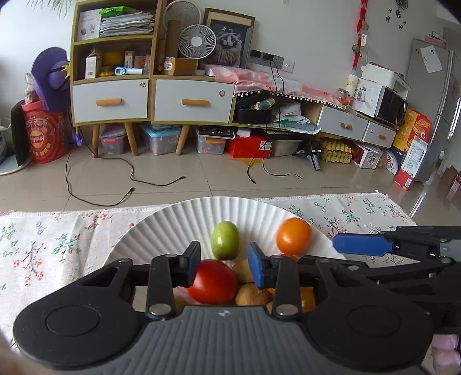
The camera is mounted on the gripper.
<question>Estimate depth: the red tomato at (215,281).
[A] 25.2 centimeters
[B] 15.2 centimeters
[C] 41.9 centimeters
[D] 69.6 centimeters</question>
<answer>[B]</answer>
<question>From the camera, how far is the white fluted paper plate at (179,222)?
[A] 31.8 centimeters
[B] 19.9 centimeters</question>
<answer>[B]</answer>
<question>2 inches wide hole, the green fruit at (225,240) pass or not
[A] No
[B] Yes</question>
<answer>[B]</answer>
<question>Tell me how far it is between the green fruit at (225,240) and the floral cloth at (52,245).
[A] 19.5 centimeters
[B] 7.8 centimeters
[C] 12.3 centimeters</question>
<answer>[A]</answer>
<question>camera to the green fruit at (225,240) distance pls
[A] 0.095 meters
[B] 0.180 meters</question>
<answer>[B]</answer>
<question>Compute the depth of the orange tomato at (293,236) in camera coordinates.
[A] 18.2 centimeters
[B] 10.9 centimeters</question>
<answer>[A]</answer>
